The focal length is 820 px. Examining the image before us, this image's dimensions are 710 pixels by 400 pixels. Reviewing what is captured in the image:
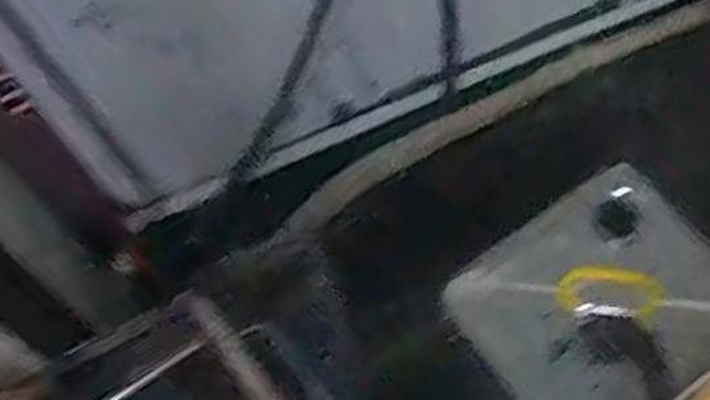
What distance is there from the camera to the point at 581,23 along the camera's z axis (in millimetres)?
1441

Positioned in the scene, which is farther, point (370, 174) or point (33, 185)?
point (370, 174)

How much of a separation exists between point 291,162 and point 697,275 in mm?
782

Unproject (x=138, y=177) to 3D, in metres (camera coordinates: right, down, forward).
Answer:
(-0.326, -0.029, 1.369)

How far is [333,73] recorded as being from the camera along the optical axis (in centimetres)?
129.4

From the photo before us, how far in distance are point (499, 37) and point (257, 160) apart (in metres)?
0.446

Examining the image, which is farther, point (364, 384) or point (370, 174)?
point (370, 174)

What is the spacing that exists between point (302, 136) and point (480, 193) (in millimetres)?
402

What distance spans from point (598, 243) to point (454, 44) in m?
0.680

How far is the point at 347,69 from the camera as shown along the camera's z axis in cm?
130.1

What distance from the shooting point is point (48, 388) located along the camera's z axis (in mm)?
846

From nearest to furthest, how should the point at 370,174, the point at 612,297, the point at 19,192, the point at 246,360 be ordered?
the point at 612,297, the point at 246,360, the point at 19,192, the point at 370,174

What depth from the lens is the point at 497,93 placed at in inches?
58.01

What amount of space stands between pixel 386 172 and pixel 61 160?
20.43 inches

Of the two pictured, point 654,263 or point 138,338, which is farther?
point 138,338

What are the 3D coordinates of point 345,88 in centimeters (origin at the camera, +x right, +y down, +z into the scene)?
(-0.7, -17.1, 133.4)

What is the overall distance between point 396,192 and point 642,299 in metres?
0.830

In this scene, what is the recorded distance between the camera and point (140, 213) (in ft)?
4.718

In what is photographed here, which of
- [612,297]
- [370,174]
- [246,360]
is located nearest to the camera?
[612,297]

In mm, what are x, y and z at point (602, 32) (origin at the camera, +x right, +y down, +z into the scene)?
(450, -302, 1465)

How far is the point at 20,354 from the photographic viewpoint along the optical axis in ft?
2.760

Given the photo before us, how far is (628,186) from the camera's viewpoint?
0.762m

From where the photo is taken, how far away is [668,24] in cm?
146.6
